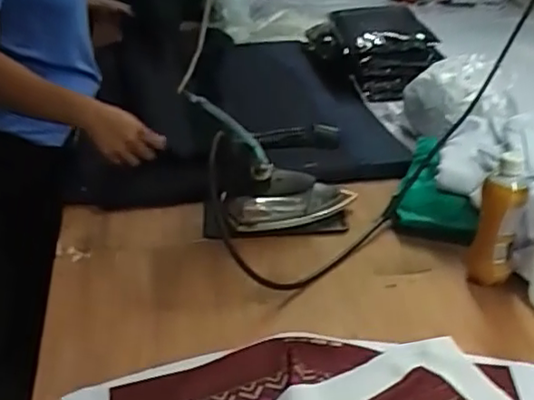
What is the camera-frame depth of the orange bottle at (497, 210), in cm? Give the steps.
Edges: (515, 150), (485, 285)
True size parallel to the image plane ≈ 18.4 cm
Apparent size = √((515 - 485)² + (285 - 150)²) = 138 px
Focal length ≈ 620 px
Distance = focal length · true size / apparent size = 620 · 18.4 / 138 = 82.7 cm
